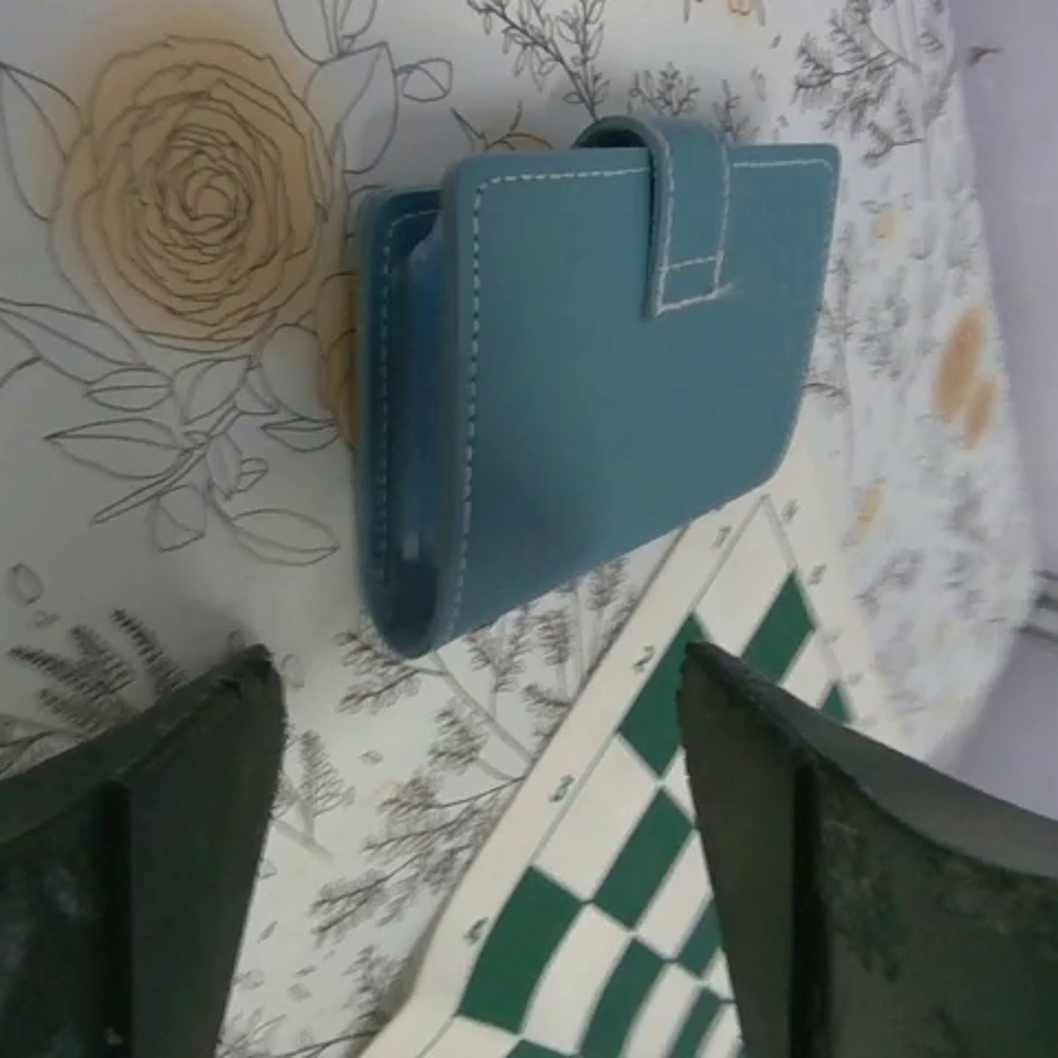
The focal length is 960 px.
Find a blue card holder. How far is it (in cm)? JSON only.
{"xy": [591, 285], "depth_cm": 14.4}
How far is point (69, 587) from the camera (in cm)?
12.4
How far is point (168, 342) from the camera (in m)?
0.123
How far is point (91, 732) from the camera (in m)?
0.133
